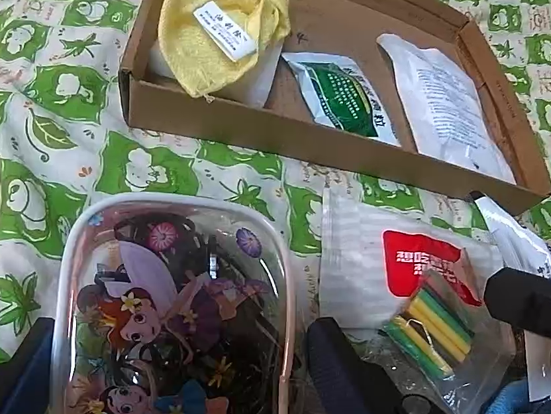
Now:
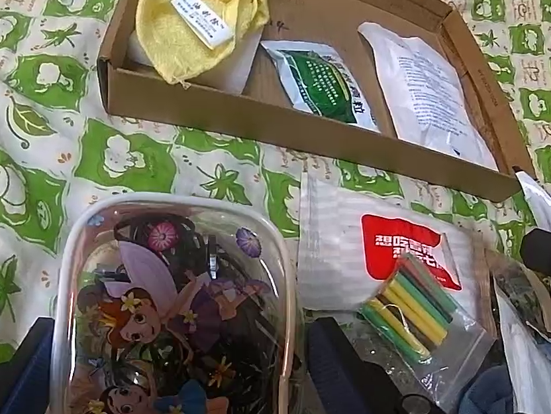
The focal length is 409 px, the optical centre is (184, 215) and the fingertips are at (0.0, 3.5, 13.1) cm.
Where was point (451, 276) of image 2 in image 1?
[472, 292]
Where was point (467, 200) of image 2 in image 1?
[485, 214]
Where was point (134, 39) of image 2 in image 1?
[156, 51]
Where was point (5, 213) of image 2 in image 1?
[25, 229]
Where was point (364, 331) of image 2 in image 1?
[385, 347]
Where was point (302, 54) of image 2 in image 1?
[323, 66]
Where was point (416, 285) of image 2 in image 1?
[439, 302]
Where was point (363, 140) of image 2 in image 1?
[384, 154]
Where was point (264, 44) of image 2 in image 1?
[285, 56]
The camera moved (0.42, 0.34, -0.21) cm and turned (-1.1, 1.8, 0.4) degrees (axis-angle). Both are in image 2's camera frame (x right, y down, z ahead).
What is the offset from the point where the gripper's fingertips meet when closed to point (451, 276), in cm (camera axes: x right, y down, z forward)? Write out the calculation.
Match in image 1: (472, 292)
Lens distortion: too large to triangulate
Depth ≈ 18.2 cm
Right of the camera ≈ 14.3 cm
Down from the camera ≈ 3.3 cm
Offset = (right, down, depth) − fingertips = (14.3, 3.3, 18.2) − (0.0, 3.5, 13.1) = (14.3, -0.2, 5.1) cm
Between the fingers? no
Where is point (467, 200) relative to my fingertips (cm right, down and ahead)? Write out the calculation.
Match in image 1: (485, 214)
Lens distortion: too large to triangulate
Depth ≈ 24.0 cm
Right of the camera ≈ 20.2 cm
Down from the camera ≈ -1.1 cm
Offset = (right, down, depth) − fingertips = (20.2, -1.1, 24.0) − (0.0, 3.5, 13.1) = (20.2, -4.6, 10.9) cm
Between the fingers? no
